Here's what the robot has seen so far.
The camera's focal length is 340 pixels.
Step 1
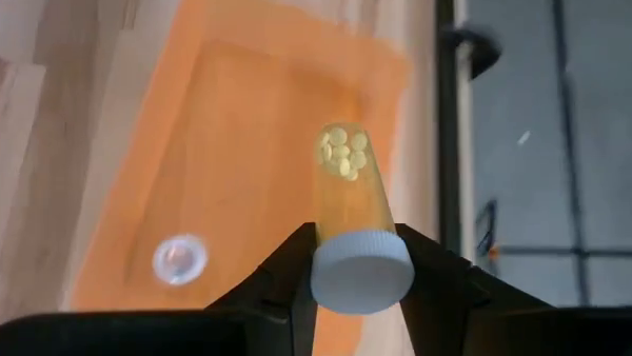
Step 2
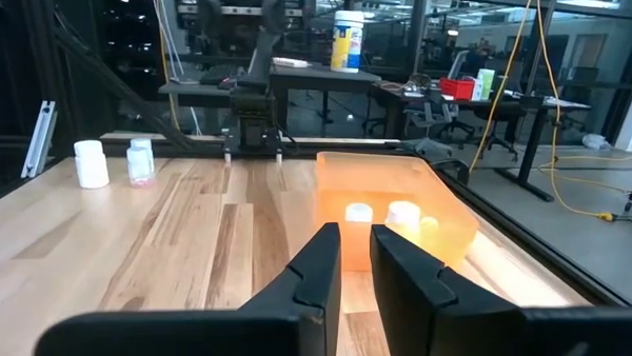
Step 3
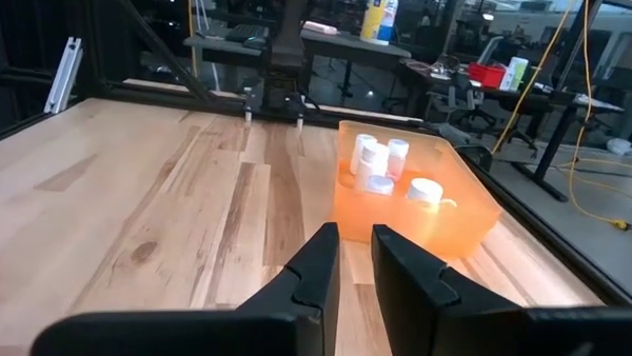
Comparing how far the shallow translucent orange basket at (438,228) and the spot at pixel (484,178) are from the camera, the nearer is the shallow translucent orange basket at (438,228).
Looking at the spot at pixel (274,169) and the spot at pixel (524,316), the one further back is the spot at pixel (274,169).
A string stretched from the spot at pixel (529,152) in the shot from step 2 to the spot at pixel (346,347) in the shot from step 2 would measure three hundred twenty-seven centimetres.
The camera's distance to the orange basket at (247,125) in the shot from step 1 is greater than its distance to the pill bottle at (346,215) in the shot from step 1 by twenty-three centimetres.
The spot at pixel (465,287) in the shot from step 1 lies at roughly six centimetres from the camera.
